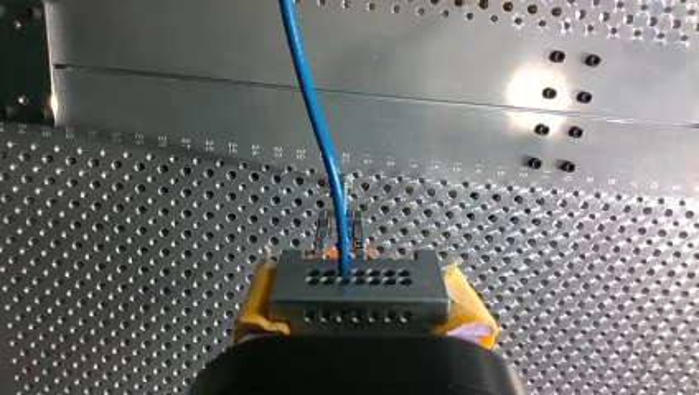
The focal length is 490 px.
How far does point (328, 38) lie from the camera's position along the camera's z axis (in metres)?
0.41

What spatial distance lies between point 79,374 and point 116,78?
0.30 metres

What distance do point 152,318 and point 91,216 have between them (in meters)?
0.11

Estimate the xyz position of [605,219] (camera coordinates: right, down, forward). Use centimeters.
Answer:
(23.4, 0.8, 45.9)

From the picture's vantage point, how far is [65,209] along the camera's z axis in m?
0.45

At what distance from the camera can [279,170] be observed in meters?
0.44

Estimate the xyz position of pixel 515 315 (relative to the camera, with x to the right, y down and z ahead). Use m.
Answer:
(0.161, 0.102, 0.490)

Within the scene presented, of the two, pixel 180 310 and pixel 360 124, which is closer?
pixel 360 124

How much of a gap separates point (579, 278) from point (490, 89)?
0.20 metres

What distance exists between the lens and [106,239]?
0.46m

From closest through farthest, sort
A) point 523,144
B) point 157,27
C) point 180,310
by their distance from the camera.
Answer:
point 157,27
point 523,144
point 180,310

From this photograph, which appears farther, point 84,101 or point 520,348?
point 520,348

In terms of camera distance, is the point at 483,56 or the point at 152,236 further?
the point at 152,236

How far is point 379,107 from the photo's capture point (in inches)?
16.74

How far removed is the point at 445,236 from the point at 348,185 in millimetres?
105

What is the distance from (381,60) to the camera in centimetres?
41.3

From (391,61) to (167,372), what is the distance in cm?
37.3

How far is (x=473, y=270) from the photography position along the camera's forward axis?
474mm

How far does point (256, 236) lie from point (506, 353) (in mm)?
279

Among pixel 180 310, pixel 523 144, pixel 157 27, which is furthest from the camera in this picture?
pixel 180 310

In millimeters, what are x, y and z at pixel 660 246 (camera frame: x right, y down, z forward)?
(290, 32, 468)

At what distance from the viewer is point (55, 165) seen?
17.22 inches

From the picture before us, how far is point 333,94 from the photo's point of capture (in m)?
0.42
